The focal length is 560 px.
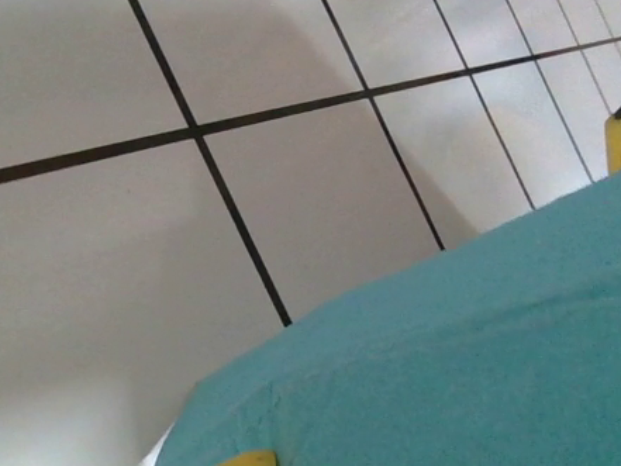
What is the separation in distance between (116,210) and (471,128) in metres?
0.212

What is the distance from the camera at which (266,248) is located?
187 mm

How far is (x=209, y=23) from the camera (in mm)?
204

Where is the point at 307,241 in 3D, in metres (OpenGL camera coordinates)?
(-0.001, -0.003, -0.200)

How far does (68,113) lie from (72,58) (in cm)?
1.9

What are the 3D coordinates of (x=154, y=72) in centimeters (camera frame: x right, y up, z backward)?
(-5.0, 5.1, -18.0)

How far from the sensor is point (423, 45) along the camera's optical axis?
0.991 ft

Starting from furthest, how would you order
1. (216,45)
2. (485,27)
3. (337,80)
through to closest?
1. (485,27)
2. (337,80)
3. (216,45)

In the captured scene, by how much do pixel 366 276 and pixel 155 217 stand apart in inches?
3.45

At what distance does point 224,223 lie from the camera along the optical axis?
17.9 cm

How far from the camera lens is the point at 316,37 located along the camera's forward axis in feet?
0.797

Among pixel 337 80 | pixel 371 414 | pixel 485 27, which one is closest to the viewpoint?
pixel 371 414

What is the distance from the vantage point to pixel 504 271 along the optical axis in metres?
0.070

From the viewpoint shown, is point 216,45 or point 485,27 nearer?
point 216,45

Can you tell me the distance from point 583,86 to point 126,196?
0.402m

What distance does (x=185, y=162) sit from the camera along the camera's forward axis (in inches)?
6.94

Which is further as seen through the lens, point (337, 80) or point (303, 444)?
point (337, 80)

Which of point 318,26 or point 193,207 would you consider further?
point 318,26

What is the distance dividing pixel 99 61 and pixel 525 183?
0.248 m

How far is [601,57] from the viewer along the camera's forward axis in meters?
0.503

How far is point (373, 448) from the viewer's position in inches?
2.47

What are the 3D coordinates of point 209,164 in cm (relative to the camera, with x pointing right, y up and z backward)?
(-3.3, 2.2, -18.2)

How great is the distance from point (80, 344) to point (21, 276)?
0.022m
